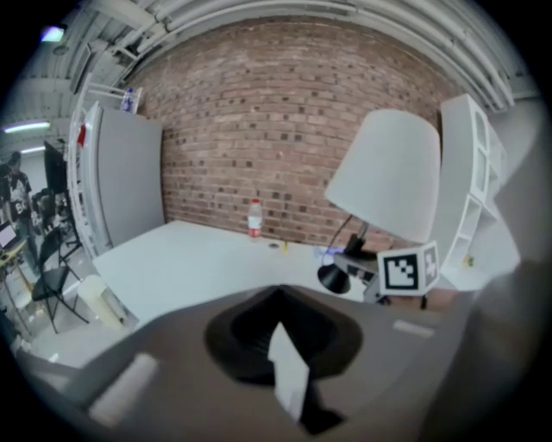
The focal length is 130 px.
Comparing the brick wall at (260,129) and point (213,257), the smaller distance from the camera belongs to point (213,257).
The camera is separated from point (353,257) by 247 mm.
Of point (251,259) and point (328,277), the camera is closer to point (328,277).
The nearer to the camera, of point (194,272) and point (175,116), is point (194,272).
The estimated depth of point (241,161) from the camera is 744 mm.
